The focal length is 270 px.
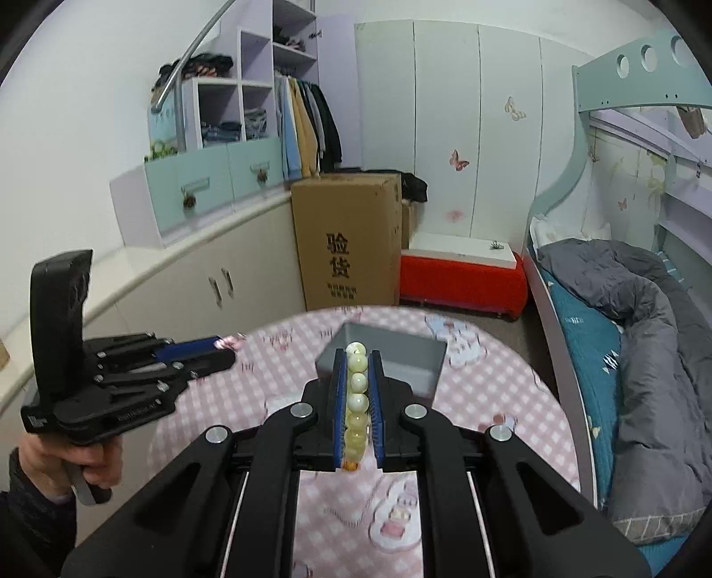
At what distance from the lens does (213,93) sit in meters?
0.830

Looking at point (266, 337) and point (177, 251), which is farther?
point (177, 251)

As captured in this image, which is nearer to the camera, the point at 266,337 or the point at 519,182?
the point at 266,337

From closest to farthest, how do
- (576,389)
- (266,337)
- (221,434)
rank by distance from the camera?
(221,434), (266,337), (576,389)

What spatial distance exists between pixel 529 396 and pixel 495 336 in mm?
1235

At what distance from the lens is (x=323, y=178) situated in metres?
1.241

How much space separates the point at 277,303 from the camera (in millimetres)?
1233

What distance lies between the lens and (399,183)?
4.115ft

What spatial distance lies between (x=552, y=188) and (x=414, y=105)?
3.184 ft

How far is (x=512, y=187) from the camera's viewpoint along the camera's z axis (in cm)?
139.5

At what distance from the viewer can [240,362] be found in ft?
1.307

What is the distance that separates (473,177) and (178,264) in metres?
1.575

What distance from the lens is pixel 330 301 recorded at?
137.7cm

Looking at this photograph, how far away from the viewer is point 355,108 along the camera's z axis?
1.406 metres

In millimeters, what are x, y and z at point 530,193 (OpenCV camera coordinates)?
(1068, -584, 1365)

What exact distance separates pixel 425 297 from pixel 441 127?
1026 mm

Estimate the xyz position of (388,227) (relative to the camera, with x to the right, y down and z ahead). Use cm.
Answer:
(13.2, -25.5, 111.2)
